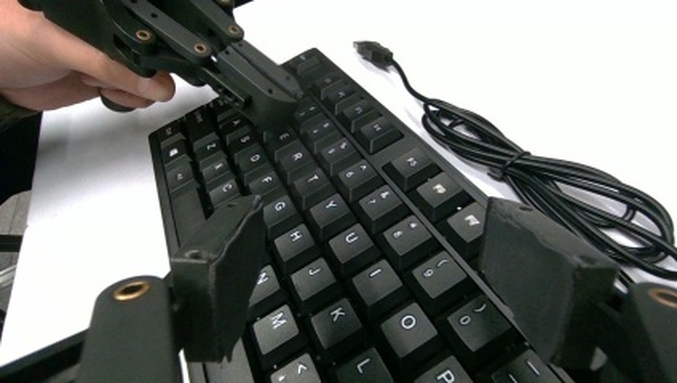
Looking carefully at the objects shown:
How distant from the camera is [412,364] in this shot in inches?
4.09

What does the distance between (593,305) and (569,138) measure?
0.129 meters

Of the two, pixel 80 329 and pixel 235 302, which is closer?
pixel 235 302

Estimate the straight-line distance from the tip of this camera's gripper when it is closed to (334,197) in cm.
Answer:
3.8

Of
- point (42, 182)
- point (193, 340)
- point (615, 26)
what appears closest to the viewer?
point (193, 340)

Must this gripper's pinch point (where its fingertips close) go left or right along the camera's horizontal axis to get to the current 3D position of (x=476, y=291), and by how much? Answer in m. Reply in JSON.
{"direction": "right", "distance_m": 0.037}

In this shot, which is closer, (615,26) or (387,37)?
(615,26)

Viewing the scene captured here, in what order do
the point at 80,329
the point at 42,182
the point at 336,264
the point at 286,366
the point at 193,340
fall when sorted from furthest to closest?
the point at 42,182 → the point at 80,329 → the point at 336,264 → the point at 286,366 → the point at 193,340

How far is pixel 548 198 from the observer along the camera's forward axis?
0.452ft

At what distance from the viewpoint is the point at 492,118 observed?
184 mm

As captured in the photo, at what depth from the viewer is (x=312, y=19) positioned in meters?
0.308

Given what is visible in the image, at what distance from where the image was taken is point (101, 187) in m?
0.225

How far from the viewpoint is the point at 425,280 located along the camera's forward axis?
0.381 ft

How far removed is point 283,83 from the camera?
165 millimetres

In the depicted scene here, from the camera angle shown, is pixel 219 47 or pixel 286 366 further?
pixel 219 47

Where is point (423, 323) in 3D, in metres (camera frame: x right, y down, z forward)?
(0.027, 0.041, 0.108)

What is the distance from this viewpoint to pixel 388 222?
0.451 ft

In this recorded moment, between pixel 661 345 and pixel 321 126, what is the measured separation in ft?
0.499

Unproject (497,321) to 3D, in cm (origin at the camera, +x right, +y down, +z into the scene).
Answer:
(4.8, 3.8, 10.3)

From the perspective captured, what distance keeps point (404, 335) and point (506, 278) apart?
0.039 metres

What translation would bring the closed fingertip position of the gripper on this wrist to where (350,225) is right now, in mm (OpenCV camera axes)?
(-4, 5, 30)

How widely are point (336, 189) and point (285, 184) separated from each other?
0.026 metres

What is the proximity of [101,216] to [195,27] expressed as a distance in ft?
0.408

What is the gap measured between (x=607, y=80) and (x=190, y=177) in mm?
226

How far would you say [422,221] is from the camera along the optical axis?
134 millimetres

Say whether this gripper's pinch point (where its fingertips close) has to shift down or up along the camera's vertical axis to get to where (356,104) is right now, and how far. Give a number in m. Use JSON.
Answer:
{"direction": "up", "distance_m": 0.055}

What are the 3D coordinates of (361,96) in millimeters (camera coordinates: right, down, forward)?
(13, -53, 190)
